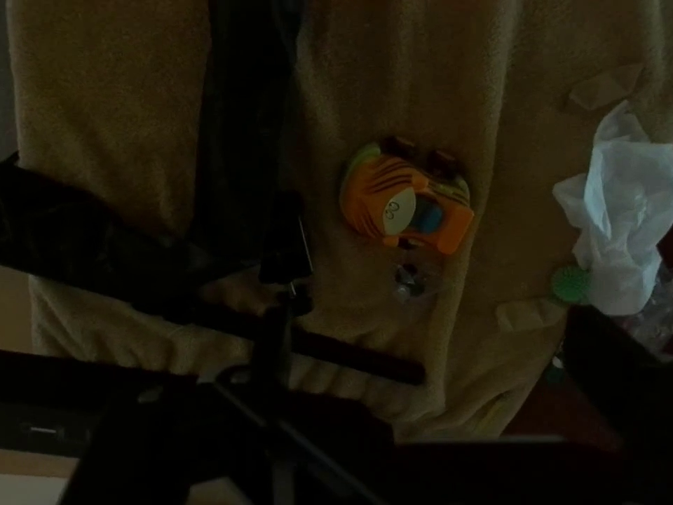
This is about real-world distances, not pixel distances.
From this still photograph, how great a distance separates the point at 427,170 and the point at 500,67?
0.343 feet

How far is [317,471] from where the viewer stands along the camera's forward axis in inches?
3.33

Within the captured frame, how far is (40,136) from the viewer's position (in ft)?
1.481

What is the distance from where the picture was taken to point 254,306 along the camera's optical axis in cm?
54.3

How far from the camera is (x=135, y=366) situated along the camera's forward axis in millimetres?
579

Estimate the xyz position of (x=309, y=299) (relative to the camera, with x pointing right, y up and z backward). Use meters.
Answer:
(-0.028, -0.048, -0.523)

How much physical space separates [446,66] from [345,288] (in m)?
0.238

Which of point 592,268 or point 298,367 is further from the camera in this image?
point 298,367

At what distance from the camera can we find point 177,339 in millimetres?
560

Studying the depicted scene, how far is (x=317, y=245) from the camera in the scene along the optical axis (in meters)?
0.517

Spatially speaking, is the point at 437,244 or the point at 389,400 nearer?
the point at 437,244

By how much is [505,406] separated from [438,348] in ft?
0.487

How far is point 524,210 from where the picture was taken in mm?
508

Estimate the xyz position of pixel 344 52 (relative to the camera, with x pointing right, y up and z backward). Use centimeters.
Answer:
(0.7, 16.4, -42.4)

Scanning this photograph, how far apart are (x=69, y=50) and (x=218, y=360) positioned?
1.120ft

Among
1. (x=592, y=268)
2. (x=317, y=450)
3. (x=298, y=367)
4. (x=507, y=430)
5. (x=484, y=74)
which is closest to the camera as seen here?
(x=317, y=450)

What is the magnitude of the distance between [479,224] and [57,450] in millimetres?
508

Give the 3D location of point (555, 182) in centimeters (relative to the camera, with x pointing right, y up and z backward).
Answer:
(20.8, 6.6, -49.1)

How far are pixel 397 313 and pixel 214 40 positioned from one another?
12.86 inches

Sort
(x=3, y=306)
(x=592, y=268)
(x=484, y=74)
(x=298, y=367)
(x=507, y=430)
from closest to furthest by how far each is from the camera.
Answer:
(x=484, y=74), (x=592, y=268), (x=298, y=367), (x=507, y=430), (x=3, y=306)

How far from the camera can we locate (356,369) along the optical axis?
582 millimetres

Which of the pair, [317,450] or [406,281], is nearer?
[317,450]

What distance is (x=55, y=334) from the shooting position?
0.556 metres
